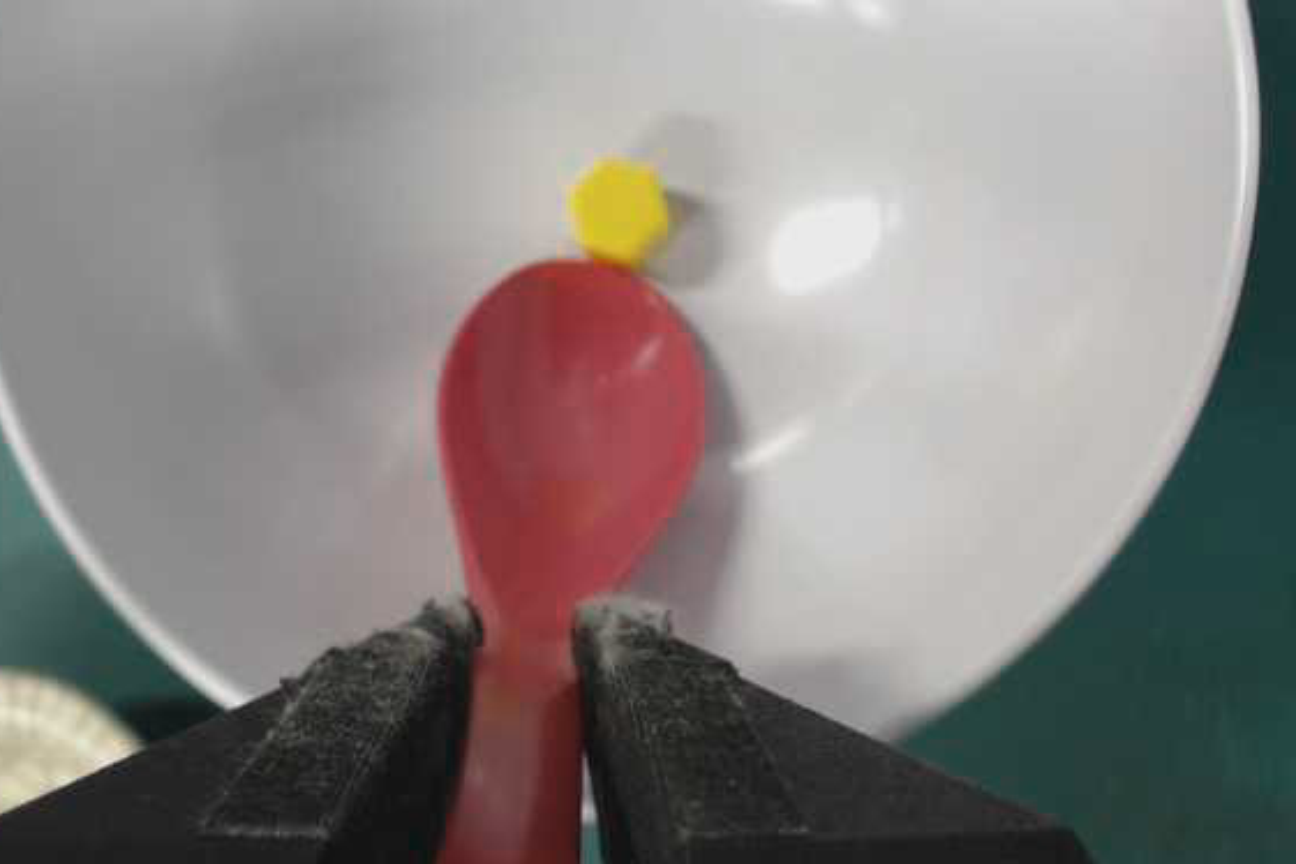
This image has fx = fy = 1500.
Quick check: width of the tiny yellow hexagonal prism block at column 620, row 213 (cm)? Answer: 1.5 cm
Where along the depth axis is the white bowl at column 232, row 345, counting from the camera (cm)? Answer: 21.2 cm
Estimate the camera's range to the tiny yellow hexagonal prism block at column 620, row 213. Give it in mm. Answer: 210 mm
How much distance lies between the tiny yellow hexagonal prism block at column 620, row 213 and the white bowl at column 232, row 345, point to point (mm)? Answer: 58 mm
